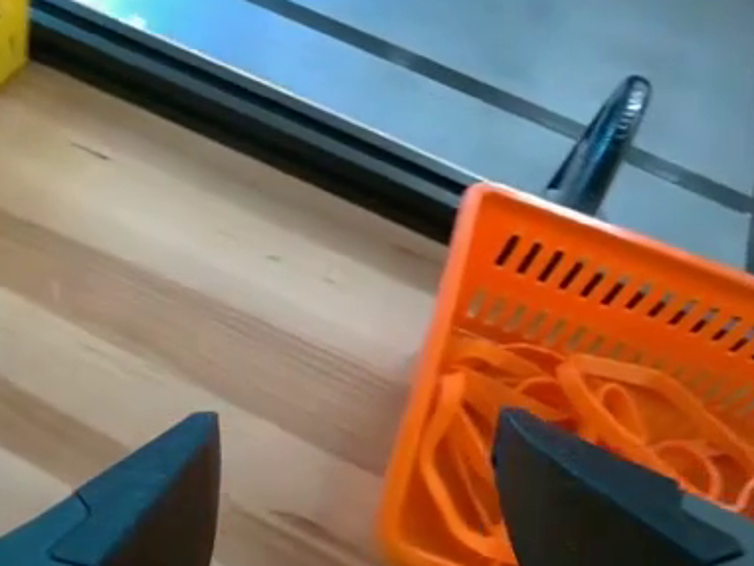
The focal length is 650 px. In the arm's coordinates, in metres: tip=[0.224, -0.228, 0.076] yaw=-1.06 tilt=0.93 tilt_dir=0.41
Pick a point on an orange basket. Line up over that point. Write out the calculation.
Orange basket: at (563, 285)
Spot straight below the gripper: (303, 555)
Error right in the picture ~ 0.078 m
Error up in the picture ~ 0.079 m
Picture right, in the arm's axes = (cos(yaw), sin(yaw)) = (cos(-1.06), sin(-1.06)) = (0.489, -0.872)
Picture up, in the arm's axes = (-sin(yaw), cos(yaw)) = (0.872, 0.489)
Move = error right * picture right + error up * picture up = 0.078 * (0.489, -0.872) + 0.079 * (0.872, 0.489) = (0.107, -0.029) m
Goal = tip + move = (0.224, -0.228) + (0.107, -0.029) = (0.331, -0.257) m
Length of the move = sqrt(0.107**2 + (-0.029)**2) = 0.111 m
Lined up to begin with (within 0.02 m)? 0.111 >= 0.02, so no
